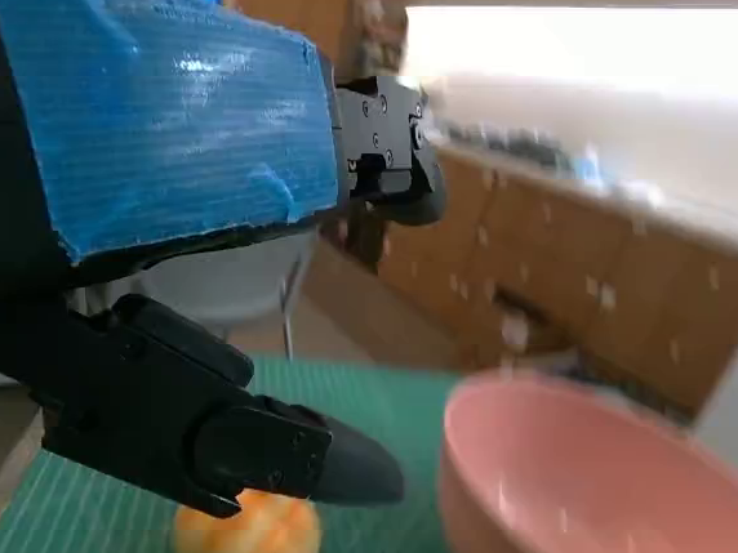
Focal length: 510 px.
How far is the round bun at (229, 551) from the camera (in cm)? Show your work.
Physical span ≈ 7.3 cm
Opposite edges: (174, 551), (319, 551)
Apparent span = 319 − 174 = 145 px
Distance = focal length × physical span / apparent span = 510 × 7.3 / 145 = 25.7 cm
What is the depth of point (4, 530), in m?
0.259
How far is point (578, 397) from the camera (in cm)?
37.7
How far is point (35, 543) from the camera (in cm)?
25.6
